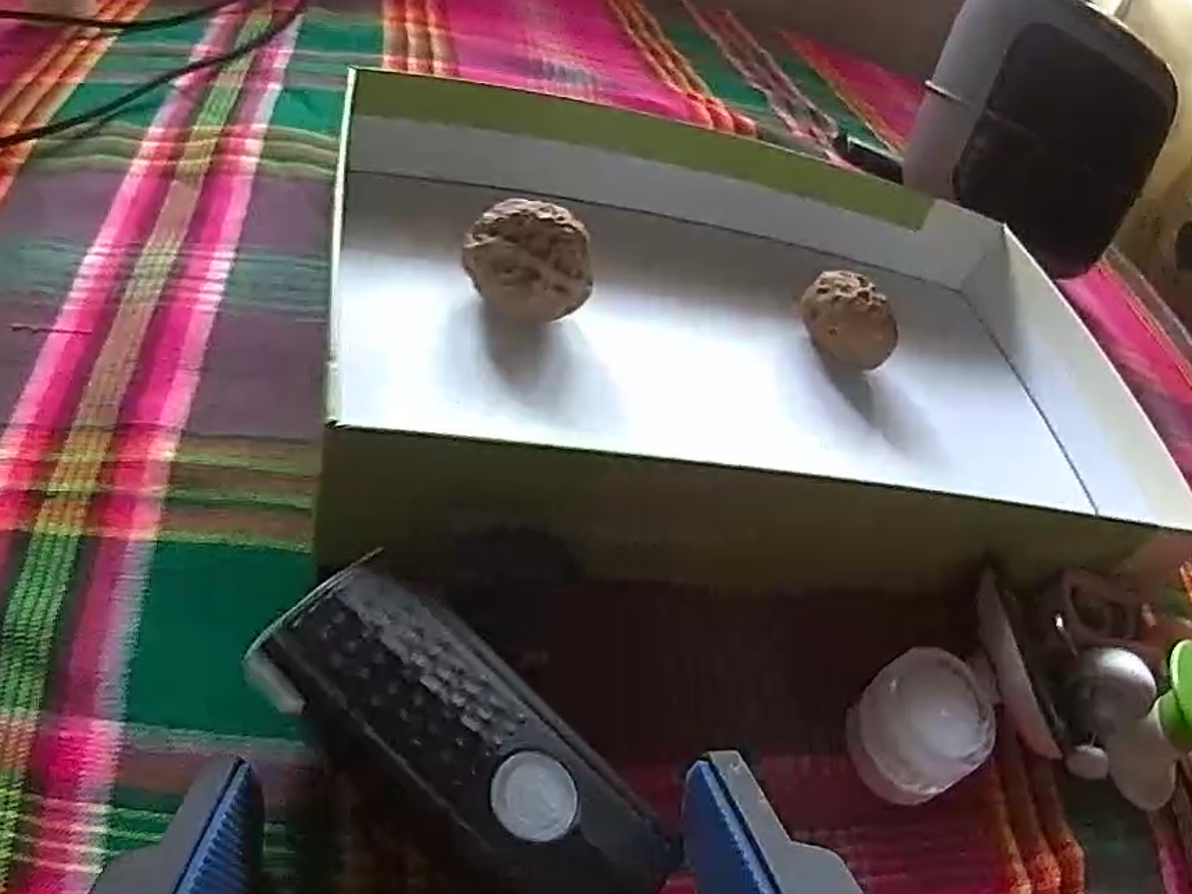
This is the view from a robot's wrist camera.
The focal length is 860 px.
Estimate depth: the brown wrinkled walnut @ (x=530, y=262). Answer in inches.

approx. 7.4 inches

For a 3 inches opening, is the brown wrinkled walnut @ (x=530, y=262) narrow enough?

yes

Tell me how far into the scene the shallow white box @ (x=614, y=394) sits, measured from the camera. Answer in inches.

approx. 7.8 inches

